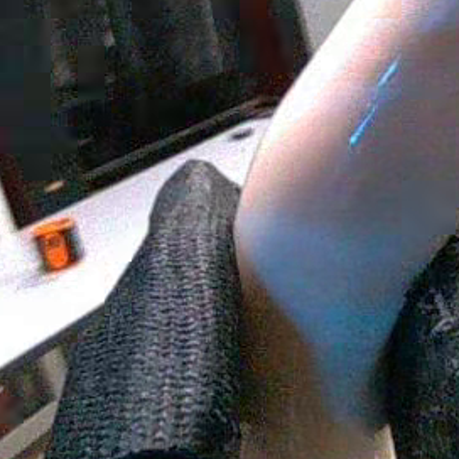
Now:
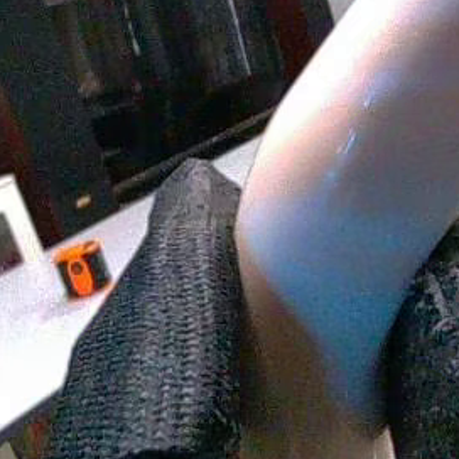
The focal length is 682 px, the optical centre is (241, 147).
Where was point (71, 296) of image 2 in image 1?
[46, 269]
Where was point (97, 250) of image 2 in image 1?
[72, 227]
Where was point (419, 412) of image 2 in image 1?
on the gripper
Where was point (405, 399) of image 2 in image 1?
on the gripper
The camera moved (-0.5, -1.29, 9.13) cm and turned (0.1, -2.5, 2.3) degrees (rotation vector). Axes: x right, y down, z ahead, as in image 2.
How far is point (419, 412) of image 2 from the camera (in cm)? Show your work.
In image 1: it moves with the camera, so can't triangulate
Depth: about 6.4 cm
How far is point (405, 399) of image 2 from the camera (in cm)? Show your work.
In image 1: it moves with the camera, so can't triangulate
Depth: about 6.7 cm
